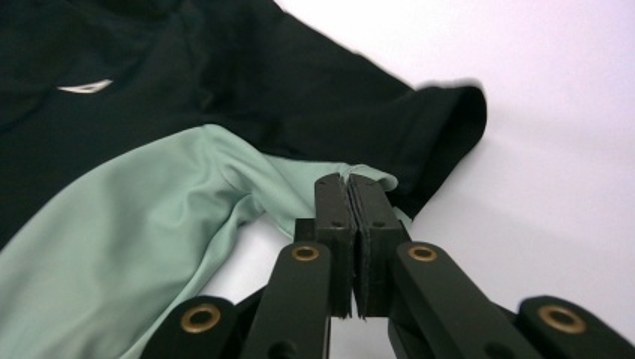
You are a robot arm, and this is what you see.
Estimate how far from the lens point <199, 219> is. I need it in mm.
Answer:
~135 mm.
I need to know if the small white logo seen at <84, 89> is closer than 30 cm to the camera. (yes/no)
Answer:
Yes.
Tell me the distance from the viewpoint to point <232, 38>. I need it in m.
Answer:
~0.197 m.
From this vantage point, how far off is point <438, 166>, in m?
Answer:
~0.134 m.
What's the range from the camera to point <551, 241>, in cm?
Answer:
~12.7 cm.
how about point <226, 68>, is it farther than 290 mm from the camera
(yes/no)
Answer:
No.
